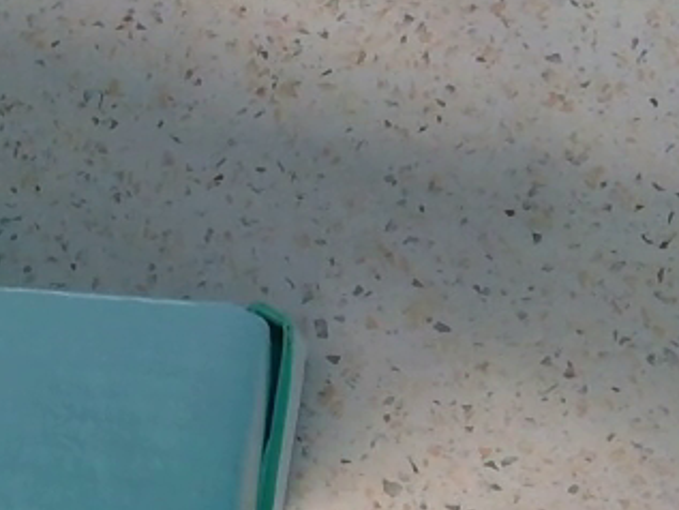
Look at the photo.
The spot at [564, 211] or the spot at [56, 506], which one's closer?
The spot at [56, 506].
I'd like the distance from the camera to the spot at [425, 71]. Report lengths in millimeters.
It's 214 mm away.
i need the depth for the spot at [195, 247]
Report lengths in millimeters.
Its depth is about 205 mm.
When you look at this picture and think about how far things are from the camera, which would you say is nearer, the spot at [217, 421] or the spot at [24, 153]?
The spot at [217, 421].
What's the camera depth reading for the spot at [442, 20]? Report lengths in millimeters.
Roughly 216 mm.
